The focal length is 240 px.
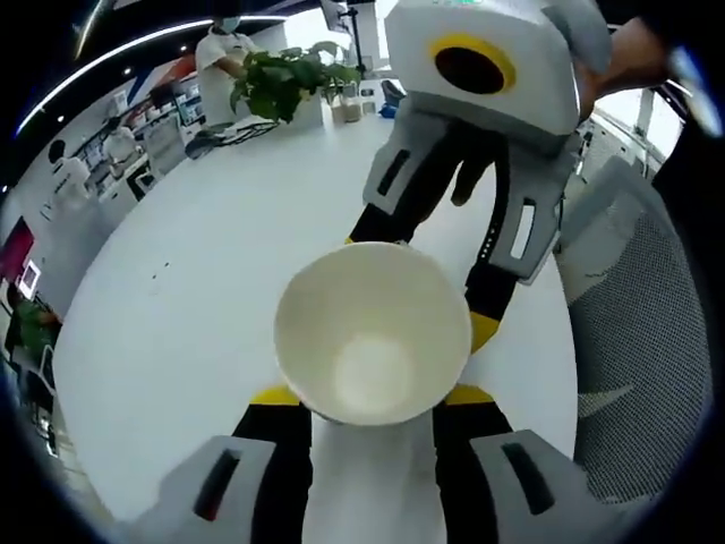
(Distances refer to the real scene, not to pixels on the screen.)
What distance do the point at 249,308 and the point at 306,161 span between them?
13.89 inches

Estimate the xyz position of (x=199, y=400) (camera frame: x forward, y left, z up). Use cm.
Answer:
(17.9, 17.8, -13.5)

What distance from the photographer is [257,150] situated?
1.877 feet

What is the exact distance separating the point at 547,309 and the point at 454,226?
0.529 ft

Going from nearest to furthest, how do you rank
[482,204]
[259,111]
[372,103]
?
[482,204] → [259,111] → [372,103]

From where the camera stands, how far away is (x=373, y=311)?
0.106 meters

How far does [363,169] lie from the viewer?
413 mm

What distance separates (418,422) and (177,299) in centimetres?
34.2

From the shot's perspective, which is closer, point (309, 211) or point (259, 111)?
point (309, 211)

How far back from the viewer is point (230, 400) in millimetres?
181

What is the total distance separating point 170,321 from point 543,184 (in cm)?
39.9

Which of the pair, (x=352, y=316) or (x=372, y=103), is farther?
(x=372, y=103)

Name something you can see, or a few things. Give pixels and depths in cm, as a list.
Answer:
- leafy potted plant [284, 79]: 44.1 cm
- round white worktop [203, 295]: 26.5 cm

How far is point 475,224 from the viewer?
0.300 metres

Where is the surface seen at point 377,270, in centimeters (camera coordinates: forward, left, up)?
(10.7, -0.4, 0.1)

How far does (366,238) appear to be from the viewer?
13.9 cm

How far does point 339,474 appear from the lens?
140mm

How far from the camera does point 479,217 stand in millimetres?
310
